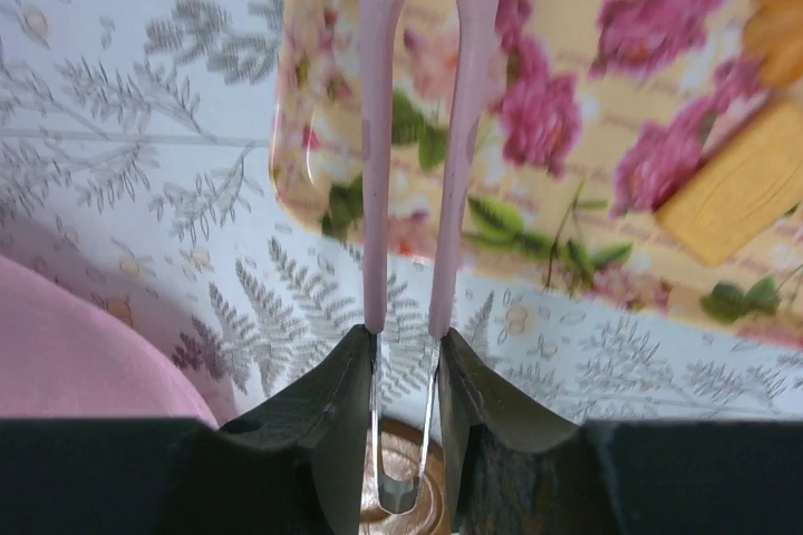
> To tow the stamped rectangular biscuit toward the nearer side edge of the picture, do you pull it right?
Yes
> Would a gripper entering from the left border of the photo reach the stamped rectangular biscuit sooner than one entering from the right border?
No
